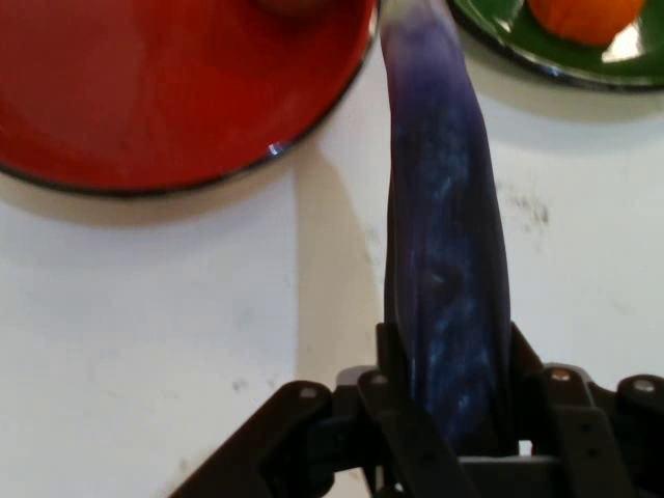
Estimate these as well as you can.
The red plate at pixel column 157, row 92 appears at a camera distance of 33.4 cm.
The distance from the camera to the point at column 159, row 78 is 33.6 cm.
Measured from the camera, the farther of the point at column 447, row 139 and the white counter at pixel column 157, row 332 is the white counter at pixel column 157, row 332.
Measured from the camera, the point at column 368, row 225 is 32.2 cm away.
Going straight from the red plate at pixel column 157, row 92 to the white counter at pixel column 157, row 332 covers 12.7 cm.
The distance from the point at column 198, row 366 to the point at column 368, row 225 is 10.9 cm.
